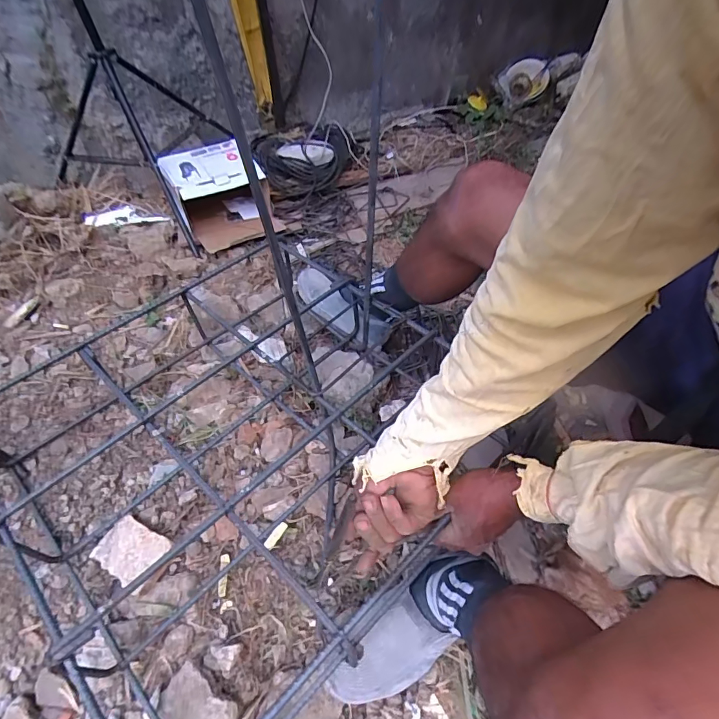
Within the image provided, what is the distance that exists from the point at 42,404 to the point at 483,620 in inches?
31.19

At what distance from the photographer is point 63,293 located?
3.128ft

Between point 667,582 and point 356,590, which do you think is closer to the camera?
point 667,582

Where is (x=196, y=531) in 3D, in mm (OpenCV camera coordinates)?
(-180, 191, 484)

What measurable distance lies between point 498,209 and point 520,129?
1328 millimetres

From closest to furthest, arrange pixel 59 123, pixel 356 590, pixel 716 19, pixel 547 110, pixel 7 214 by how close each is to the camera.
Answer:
pixel 716 19 < pixel 356 590 < pixel 7 214 < pixel 59 123 < pixel 547 110

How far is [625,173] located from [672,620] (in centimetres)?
25.5

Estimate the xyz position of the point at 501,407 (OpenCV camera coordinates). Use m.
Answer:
(0.119, 0.041, 0.368)

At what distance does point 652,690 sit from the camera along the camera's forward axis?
20.3cm

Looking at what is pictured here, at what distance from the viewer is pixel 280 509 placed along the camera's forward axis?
2.264ft

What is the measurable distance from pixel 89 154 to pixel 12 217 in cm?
28.5

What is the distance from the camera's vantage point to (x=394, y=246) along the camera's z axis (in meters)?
1.181

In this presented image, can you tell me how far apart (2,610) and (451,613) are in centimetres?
58.6

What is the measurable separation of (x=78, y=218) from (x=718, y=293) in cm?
135.5

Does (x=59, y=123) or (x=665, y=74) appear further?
(x=59, y=123)

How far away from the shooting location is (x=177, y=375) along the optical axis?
0.835 metres

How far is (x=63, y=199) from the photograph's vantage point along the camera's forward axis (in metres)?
1.163

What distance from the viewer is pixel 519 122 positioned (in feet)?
5.301

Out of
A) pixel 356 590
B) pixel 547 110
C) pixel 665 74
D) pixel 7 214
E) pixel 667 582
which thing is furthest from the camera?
pixel 547 110

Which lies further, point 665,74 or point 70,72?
point 70,72

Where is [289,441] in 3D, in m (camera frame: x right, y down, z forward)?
(-0.124, 0.145, 0.772)

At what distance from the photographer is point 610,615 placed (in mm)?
597

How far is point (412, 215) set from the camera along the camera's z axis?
4.079 feet
